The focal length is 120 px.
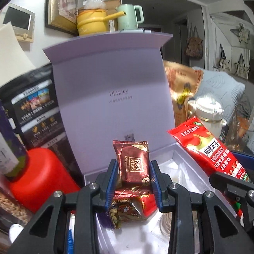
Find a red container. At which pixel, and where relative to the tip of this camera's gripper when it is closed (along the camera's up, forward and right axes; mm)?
(41, 176), offset (-17, -20, -110)

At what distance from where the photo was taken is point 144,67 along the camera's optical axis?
0.216 metres

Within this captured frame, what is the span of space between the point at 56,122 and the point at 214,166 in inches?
9.29

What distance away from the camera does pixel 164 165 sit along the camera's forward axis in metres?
0.275

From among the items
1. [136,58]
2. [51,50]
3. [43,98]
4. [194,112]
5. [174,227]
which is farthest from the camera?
[194,112]

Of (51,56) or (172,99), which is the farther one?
(172,99)

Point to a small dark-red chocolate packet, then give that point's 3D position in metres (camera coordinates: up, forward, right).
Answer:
[133,161], at (-0.033, 0.112, 0.006)

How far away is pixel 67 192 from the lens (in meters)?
0.136

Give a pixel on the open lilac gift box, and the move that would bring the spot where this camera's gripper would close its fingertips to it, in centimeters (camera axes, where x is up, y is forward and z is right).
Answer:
(113,94), offset (9.9, 7.9, -2.9)

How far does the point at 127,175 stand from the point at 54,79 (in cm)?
19.6

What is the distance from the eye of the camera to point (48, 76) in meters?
0.169

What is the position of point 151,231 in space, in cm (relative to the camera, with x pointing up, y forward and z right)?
(-18.7, 15.2, 4.1)

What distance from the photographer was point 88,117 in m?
0.202

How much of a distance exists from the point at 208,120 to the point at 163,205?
0.766ft

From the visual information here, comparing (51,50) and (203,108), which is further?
(203,108)

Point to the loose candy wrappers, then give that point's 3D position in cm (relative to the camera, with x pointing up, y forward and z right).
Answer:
(131, 210), at (-13.9, 16.5, 0.6)

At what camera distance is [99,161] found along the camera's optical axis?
8.61 inches

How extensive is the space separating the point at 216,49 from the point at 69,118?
211.4 centimetres

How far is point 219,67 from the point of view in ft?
4.170

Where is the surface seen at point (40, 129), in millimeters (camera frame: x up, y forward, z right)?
(-2, 169, -151)

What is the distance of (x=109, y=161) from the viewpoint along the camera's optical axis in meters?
0.225
